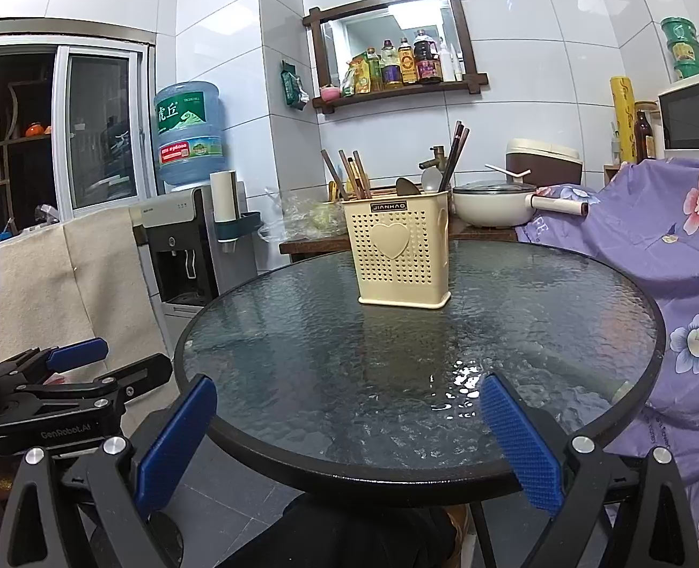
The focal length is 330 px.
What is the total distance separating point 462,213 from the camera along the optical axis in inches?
38.86

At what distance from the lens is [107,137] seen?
37.46 inches

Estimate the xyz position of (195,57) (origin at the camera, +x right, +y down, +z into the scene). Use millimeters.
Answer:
(-682, -999, 1086)

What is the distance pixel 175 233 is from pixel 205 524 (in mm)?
991

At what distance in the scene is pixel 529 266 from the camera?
0.565 m

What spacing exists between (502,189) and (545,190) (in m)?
0.176

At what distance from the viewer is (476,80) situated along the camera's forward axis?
1.079m

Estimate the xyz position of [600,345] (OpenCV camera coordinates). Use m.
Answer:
(0.276, 0.068, 0.281)

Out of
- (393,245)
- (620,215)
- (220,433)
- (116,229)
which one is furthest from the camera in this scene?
(116,229)

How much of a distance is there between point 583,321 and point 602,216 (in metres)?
0.572

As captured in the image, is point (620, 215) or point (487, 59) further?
point (487, 59)

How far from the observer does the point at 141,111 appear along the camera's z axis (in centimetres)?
103.9

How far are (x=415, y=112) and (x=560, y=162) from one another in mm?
648

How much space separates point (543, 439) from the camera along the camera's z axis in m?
0.069

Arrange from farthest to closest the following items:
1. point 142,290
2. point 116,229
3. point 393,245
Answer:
point 142,290 > point 116,229 > point 393,245

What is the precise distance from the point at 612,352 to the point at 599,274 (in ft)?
0.900

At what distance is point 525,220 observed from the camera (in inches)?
34.78

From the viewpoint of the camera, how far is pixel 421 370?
315 mm

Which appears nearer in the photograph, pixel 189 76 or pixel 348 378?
pixel 348 378

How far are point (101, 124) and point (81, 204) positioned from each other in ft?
1.117

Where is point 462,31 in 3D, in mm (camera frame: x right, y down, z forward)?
(482, -1064, 1029)

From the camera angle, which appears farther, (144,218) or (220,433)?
(144,218)

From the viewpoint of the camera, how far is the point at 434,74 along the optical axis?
1.072 metres
